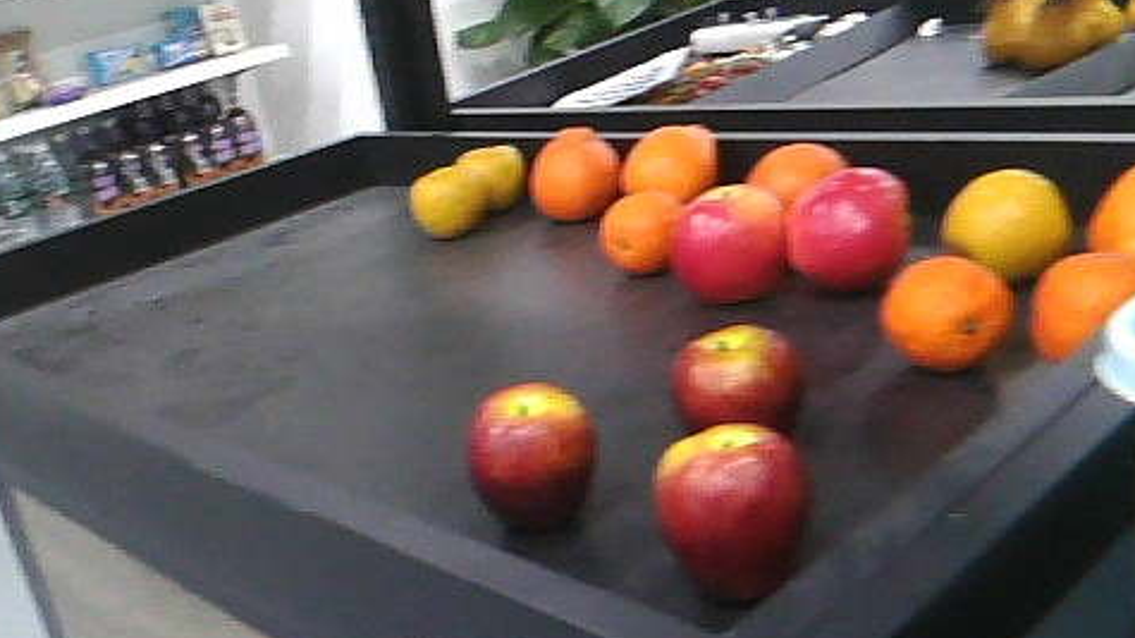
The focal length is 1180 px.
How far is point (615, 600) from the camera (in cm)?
48.7
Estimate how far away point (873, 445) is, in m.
0.705
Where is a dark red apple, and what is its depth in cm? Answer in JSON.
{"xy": [739, 373], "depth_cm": 67.4}
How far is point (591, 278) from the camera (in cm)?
110.3
